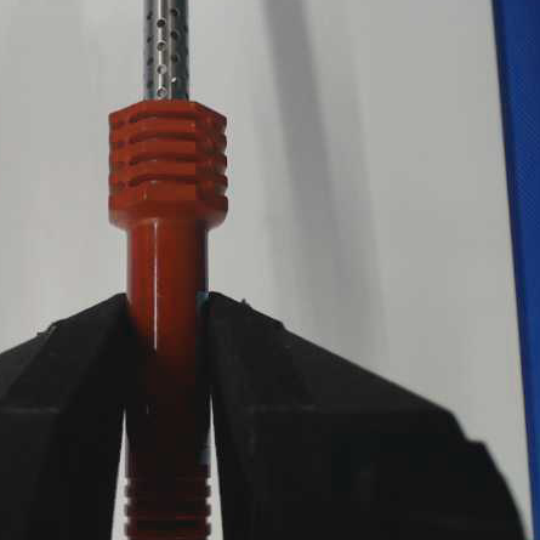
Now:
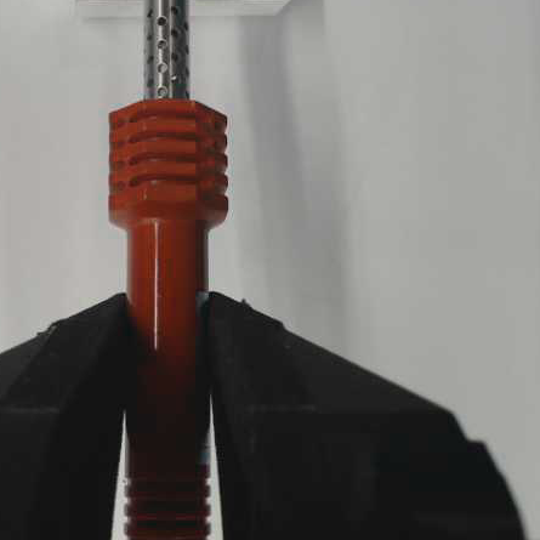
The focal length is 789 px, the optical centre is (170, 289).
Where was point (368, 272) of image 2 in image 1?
[322, 194]
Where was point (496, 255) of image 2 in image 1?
[443, 175]
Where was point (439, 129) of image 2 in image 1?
[383, 58]
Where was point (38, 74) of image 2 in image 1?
[2, 17]
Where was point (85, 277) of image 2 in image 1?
[54, 206]
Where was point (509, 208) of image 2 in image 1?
[452, 130]
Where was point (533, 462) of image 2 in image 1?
[489, 371]
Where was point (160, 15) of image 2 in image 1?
moved
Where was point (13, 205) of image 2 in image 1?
out of view
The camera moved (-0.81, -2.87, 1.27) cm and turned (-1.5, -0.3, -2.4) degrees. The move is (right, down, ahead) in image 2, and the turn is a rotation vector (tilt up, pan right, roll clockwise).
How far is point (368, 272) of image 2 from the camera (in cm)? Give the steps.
In image 1: (322, 194)
Lens distortion: small
With the camera's turn undone = (322, 194) rotated by (1.5, 0.3, 2.4) degrees = (331, 179)
Parallax in y = 179 - 272 = -93 px
Pixels from centre = 179 - 289 = -110 px
Depth = (focal length · move down - pixels from centre · move ahead) / parallax = (789 · (-2.87) - (-110) · 1.27) / (-93) = (-2264.43 - (-139.7)) / (-93) = -2124.73 / (-93) = 22.8 cm
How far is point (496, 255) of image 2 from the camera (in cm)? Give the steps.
In image 1: (443, 175)
Lens distortion: small
With the camera's turn undone = (443, 175) rotated by (1.5, 0.3, 2.4) degrees = (454, 165)
Parallax in y = 165 - 255 = -90 px
Pixels from centre = 165 - 289 = -124 px
Depth = (focal length · move down - pixels from centre · move ahead) / parallax = (789 · (-2.87) - (-124) · 1.27) / (-90) = (-2264.43 - (-157.48)) / (-90) = -2106.95 / (-90) = 23.4 cm
